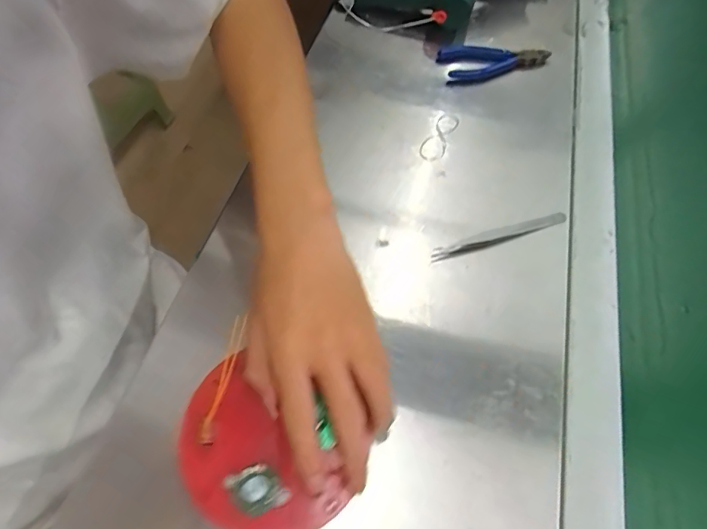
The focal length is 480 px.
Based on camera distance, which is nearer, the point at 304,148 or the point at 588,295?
the point at 304,148

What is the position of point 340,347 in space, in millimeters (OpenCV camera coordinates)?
(-8, 51, 298)

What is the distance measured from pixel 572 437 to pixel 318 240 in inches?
8.76

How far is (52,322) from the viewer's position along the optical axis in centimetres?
36.7

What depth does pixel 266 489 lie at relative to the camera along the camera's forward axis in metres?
0.297

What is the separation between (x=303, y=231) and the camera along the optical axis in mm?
313

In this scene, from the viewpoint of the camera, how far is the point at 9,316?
0.321 metres

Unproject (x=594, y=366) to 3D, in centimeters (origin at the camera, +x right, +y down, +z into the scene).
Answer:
(17.8, 7.5, 36.2)

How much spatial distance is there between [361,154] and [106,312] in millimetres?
277

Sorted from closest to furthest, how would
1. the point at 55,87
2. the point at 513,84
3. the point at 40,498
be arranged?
the point at 55,87, the point at 40,498, the point at 513,84

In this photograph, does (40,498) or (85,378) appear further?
(85,378)

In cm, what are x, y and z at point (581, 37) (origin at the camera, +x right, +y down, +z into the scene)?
(27.1, -27.0, 56.7)

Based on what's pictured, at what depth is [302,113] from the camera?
344 mm

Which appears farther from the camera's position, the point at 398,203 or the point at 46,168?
the point at 398,203

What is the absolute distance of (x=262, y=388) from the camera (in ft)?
1.049

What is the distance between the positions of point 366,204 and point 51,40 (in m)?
0.260

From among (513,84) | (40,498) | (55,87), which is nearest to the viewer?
(55,87)

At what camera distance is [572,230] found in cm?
43.4

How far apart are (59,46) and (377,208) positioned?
0.262 m

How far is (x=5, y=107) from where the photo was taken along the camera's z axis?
0.265 meters

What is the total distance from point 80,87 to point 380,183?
25.2 cm

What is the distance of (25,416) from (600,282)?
0.457m

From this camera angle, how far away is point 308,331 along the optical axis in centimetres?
29.6
